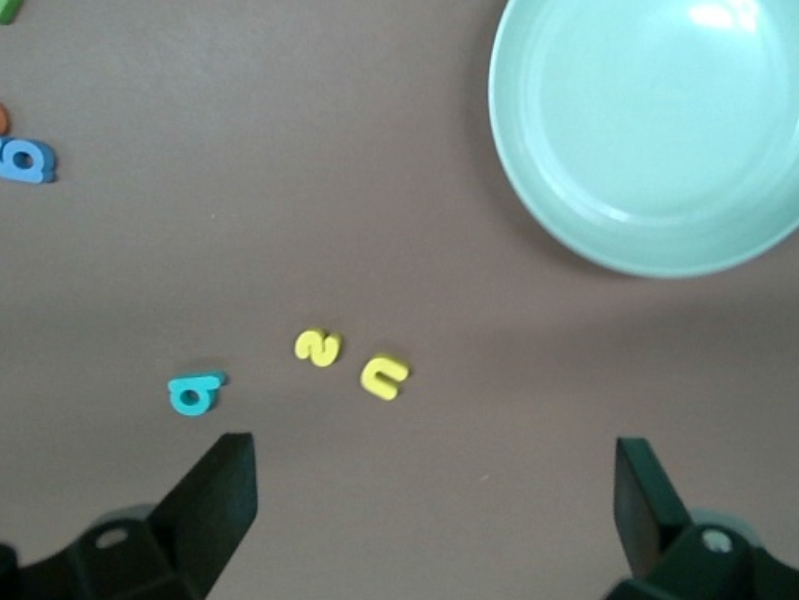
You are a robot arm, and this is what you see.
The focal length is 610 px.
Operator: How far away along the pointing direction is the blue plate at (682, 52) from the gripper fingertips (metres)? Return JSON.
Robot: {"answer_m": 0.186}
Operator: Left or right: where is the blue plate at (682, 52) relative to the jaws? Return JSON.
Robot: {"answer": "right"}
